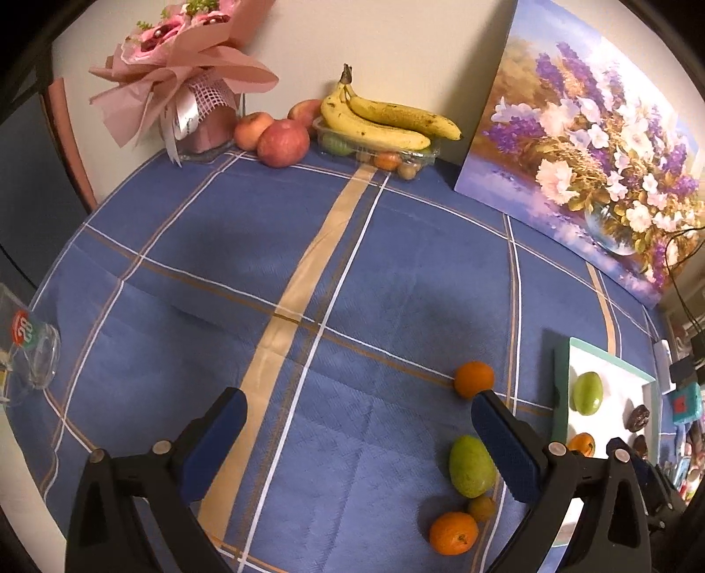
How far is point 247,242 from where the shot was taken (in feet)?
0.88

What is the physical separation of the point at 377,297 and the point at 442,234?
0.13 m

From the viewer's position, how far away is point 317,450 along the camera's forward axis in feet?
0.60

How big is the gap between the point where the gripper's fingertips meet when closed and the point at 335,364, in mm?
91

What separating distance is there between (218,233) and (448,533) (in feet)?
1.18

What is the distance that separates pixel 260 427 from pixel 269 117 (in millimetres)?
417

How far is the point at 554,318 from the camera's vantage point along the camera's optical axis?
279mm

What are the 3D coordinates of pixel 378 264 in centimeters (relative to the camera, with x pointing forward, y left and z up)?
(27.5, -2.2, 4.7)

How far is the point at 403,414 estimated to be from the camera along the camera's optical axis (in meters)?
0.21

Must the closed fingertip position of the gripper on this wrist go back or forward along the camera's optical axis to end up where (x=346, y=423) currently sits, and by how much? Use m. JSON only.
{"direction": "forward", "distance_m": 0.067}

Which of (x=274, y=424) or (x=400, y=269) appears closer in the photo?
(x=274, y=424)

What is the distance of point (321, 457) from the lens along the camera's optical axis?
18.2 centimetres

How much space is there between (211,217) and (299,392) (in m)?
0.23

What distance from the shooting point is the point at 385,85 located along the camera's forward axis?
0.33 m

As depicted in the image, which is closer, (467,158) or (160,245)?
(160,245)

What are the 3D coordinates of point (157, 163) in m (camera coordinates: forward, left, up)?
(0.334, 0.359, 0.265)

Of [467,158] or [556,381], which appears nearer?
[556,381]

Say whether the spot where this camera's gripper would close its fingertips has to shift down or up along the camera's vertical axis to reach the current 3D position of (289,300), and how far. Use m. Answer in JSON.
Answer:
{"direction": "up", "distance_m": 0.043}

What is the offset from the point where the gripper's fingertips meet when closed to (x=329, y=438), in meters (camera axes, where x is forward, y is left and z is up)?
(0.060, 0.020, -0.063)

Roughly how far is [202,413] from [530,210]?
19.78 inches

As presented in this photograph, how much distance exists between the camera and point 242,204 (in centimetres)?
29.6

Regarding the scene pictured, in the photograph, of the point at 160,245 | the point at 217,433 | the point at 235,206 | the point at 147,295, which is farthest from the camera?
the point at 235,206

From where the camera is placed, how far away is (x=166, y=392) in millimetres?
182

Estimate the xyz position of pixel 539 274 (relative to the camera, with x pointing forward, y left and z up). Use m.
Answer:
(0.311, -0.253, 0.050)

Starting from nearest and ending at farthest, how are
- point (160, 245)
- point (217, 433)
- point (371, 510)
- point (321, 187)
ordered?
point (217, 433), point (371, 510), point (160, 245), point (321, 187)

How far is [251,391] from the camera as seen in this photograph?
19.7 centimetres

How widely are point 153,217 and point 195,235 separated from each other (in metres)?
0.09
